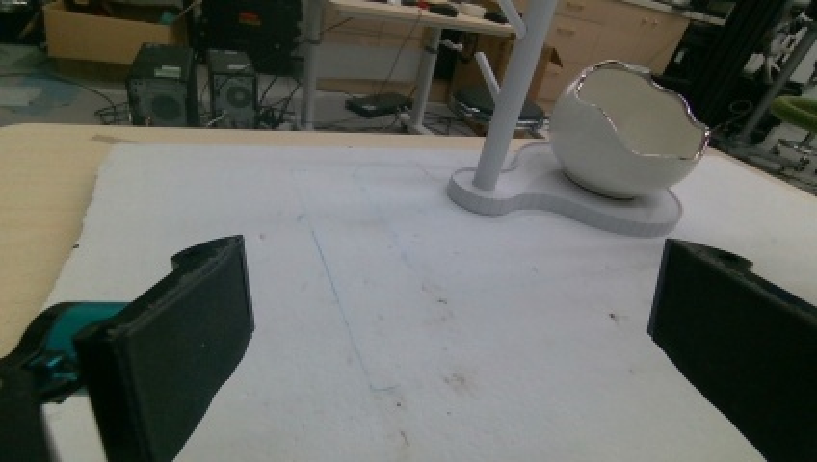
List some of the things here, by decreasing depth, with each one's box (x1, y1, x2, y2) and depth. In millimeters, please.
beige drawer cabinet: [538, 0, 688, 110], 2913 mm
black speaker: [198, 0, 303, 75], 2454 mm
cardboard box: [42, 2, 187, 65], 1869 mm
black speaker: [206, 50, 258, 129], 1507 mm
black speaker: [125, 44, 200, 127], 1256 mm
white mug tree stand: [447, 0, 682, 237], 391 mm
white ceramic bowl: [549, 62, 709, 198], 338 mm
white desk: [0, 125, 817, 462], 230 mm

